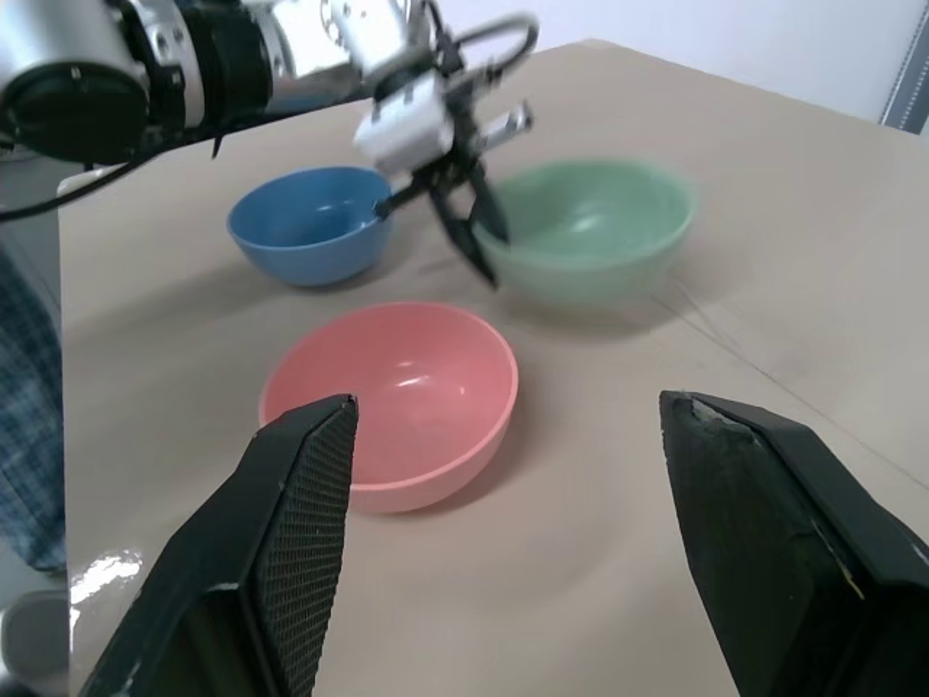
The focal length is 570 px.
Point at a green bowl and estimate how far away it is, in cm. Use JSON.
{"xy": [598, 228], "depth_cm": 41.0}
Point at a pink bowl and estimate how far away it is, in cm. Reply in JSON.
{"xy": [430, 373], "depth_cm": 35.8}
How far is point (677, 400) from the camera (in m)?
0.10
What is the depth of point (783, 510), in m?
0.06
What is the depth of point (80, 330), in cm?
43.7
